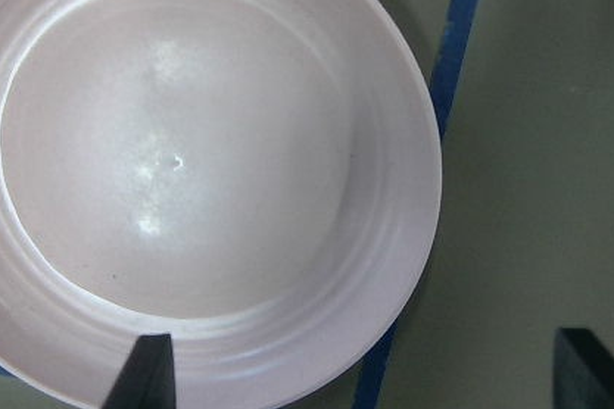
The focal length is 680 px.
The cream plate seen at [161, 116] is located 14cm from the end effector's fingertips.
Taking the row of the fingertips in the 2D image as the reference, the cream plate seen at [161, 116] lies above it.
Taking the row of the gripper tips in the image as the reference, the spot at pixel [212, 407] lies below it.
